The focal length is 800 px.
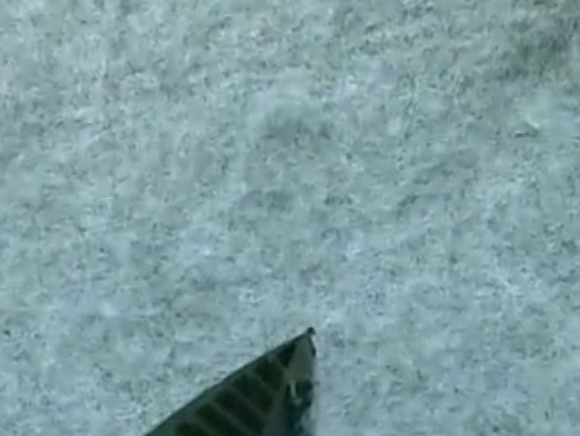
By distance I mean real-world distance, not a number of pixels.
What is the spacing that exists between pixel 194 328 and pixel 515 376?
79 mm

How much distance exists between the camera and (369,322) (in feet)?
0.636

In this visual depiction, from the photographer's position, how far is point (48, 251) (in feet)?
0.676

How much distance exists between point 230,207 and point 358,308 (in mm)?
40

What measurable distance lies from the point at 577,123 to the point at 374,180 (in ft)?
0.162

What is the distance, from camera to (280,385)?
0.124 metres

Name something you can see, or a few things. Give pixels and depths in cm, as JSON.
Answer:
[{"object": "grey desk", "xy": [36, 82], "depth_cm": 20.6}]

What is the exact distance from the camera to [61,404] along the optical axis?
206mm

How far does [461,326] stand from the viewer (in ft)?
0.625

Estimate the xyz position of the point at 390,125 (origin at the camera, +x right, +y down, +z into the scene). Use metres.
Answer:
(0.024, -0.022, 0.192)

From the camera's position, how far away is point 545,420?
0.187m

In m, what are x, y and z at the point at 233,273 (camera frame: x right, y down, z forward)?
(-0.014, 0.014, 0.199)

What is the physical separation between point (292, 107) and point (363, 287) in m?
0.047

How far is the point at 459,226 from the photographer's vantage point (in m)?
0.190

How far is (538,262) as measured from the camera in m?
0.187
